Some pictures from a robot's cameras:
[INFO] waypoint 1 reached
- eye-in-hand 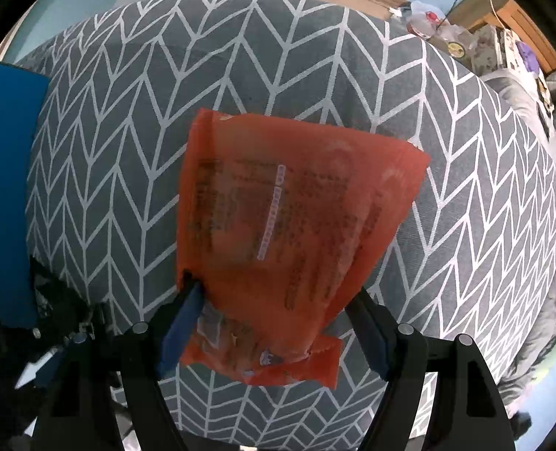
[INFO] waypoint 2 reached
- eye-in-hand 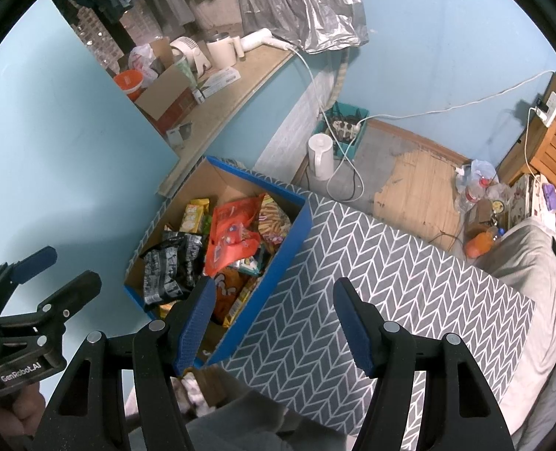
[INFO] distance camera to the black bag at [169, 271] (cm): 29.4
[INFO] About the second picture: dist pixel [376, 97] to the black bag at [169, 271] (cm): 137.4
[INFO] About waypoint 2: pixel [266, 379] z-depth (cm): 34.4
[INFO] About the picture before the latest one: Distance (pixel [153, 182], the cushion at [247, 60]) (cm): 9.1
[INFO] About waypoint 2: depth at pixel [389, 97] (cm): 105.8
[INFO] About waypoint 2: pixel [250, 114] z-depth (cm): 70.7
